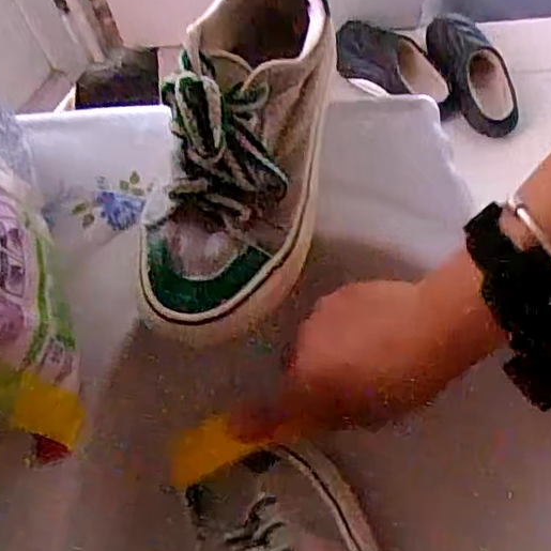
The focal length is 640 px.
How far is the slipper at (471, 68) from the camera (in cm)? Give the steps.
Edge pixels: (441, 15), (507, 135)
True span across the view ≈ 27.3 cm
Apparent span = sqrt((507 - 441)^2 + (135 - 15)^2) = 137 px
Distance = focal length * true span / apparent span = 640 * 27.3 / 137 = 127.5 cm
